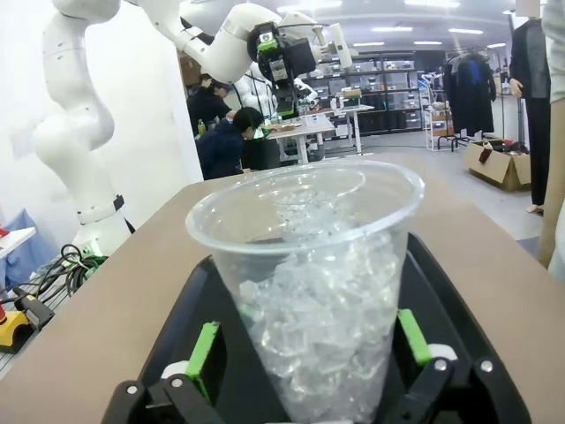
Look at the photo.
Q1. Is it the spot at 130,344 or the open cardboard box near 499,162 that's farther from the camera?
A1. The open cardboard box near 499,162 is deeper.

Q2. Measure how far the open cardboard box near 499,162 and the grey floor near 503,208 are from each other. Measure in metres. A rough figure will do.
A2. Roughly 0.5 m in a straight line.

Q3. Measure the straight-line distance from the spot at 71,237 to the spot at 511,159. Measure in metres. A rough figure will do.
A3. 3.6 m or so.

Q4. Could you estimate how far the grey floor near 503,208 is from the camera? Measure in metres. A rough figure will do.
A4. The depth is 2.1 m.

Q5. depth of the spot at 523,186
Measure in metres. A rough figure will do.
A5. I'd estimate 2.3 m.

